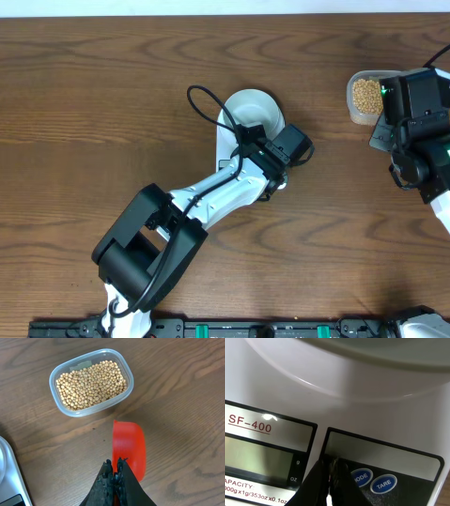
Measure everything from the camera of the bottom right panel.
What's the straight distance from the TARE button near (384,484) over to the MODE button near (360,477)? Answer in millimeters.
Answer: 15 millimeters
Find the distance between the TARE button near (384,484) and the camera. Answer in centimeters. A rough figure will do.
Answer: 10 centimeters
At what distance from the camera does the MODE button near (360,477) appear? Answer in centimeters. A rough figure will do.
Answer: 10 centimeters
